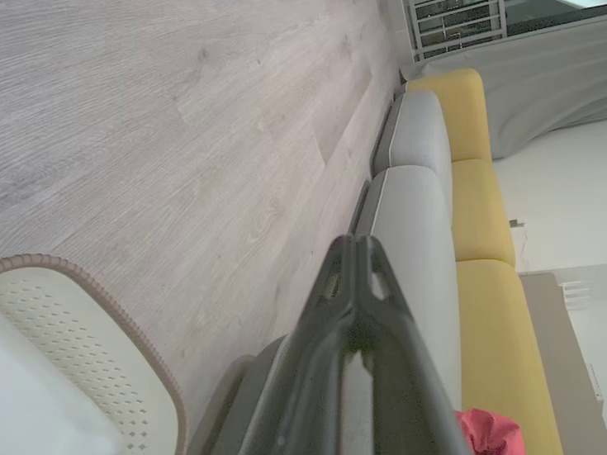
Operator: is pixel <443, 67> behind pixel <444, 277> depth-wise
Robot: yes
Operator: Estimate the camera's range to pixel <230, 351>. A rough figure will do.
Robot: 3 feet
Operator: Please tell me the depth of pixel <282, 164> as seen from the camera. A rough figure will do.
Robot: 4 feet
